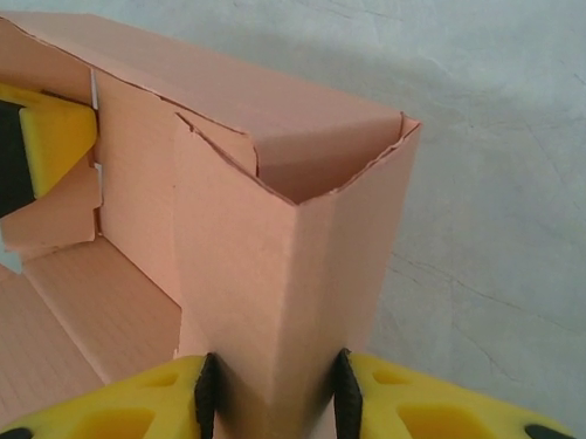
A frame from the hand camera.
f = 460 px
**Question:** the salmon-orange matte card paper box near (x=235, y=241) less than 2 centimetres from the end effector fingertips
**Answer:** Nope.

